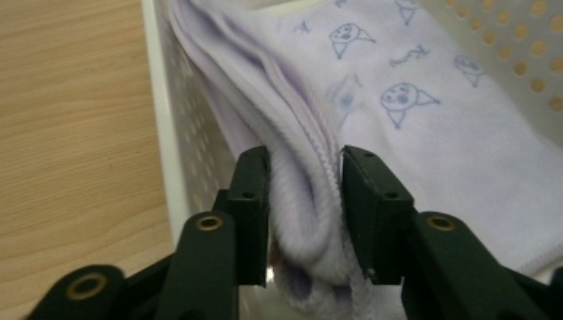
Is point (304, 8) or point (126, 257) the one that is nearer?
point (126, 257)

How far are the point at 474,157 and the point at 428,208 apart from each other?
4.7 cm

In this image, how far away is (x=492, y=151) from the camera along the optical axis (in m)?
0.190

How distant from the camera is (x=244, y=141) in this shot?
137 millimetres

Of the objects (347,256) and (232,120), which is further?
(232,120)

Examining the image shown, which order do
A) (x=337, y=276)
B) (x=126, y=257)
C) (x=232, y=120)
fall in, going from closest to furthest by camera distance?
(x=337, y=276), (x=232, y=120), (x=126, y=257)

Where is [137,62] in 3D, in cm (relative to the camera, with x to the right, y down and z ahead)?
(-11.4, -7.7, 24.5)

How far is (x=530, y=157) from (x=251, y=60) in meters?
0.170

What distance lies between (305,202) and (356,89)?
13.6 cm

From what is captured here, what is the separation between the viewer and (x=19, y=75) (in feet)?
0.800

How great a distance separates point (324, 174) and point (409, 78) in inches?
6.10

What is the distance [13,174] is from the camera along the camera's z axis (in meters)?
0.198

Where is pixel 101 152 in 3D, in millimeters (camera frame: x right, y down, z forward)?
(-118, -5, 204)

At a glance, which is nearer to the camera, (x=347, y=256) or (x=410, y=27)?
(x=347, y=256)

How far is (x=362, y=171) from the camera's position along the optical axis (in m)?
0.088

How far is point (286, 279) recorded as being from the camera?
0.102 meters

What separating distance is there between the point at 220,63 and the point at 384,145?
110 mm

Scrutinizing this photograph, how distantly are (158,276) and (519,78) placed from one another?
0.753ft

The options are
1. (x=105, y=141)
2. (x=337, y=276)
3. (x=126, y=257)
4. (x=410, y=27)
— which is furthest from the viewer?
(x=410, y=27)

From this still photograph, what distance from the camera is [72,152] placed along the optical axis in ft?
0.672

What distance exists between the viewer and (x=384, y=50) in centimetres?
23.4

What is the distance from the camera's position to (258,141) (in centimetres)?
12.9

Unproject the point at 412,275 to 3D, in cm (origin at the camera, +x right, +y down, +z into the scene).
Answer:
(2.9, 2.6, 7.2)
